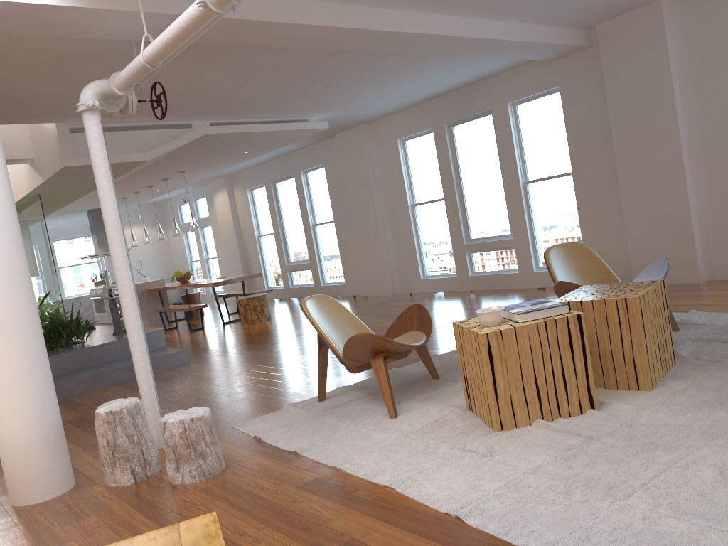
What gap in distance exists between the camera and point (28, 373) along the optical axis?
131 inches

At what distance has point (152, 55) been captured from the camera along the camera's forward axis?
3.35 metres

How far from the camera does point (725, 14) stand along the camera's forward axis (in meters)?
5.81

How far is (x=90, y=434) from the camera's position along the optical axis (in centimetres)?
461

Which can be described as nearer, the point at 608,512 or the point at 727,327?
the point at 608,512

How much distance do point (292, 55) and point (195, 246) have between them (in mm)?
11012

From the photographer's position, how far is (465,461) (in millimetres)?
2868

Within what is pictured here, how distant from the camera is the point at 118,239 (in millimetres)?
3832

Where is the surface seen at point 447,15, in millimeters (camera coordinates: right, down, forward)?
(718, -2209, 5418)

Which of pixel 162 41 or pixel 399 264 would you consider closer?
pixel 162 41

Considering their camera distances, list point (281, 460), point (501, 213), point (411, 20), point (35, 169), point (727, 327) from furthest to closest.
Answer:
point (501, 213), point (35, 169), point (411, 20), point (727, 327), point (281, 460)

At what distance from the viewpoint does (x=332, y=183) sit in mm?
10830

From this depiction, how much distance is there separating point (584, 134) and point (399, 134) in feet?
9.99

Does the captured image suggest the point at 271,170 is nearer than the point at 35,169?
No

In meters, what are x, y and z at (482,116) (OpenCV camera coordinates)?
(1.54, -2.04, 8.21)

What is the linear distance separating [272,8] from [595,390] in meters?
3.21

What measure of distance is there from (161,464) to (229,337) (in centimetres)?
486

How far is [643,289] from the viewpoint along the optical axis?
3.54 metres

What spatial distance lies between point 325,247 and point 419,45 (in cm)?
621

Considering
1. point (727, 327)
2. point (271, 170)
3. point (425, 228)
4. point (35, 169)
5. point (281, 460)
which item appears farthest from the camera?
point (271, 170)

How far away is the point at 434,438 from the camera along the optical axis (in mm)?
3244

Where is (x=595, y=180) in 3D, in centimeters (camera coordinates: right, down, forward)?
(261, -104, 710)

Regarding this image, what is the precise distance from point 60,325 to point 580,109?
643 cm
